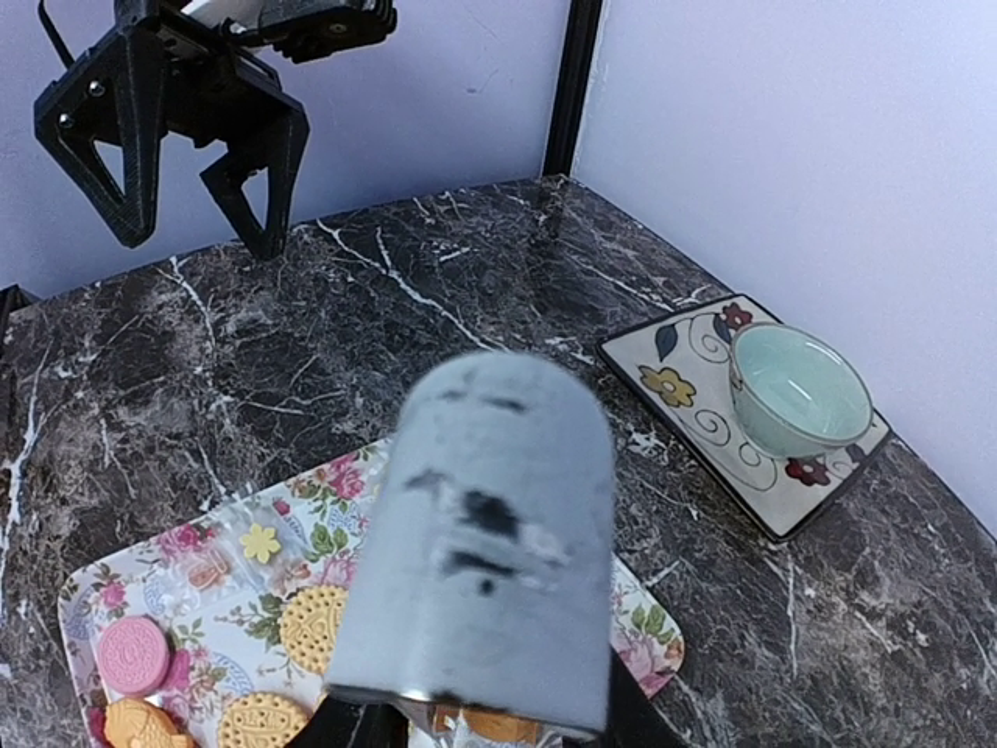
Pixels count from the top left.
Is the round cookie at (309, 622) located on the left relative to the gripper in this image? yes
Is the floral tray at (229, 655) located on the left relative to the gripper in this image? yes
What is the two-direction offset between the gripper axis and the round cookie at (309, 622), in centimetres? 8.8 left / 12.7 down
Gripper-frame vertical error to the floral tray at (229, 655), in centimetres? 14.0 down
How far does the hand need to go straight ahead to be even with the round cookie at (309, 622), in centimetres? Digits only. 9.9
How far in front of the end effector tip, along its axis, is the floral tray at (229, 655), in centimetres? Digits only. 8.1
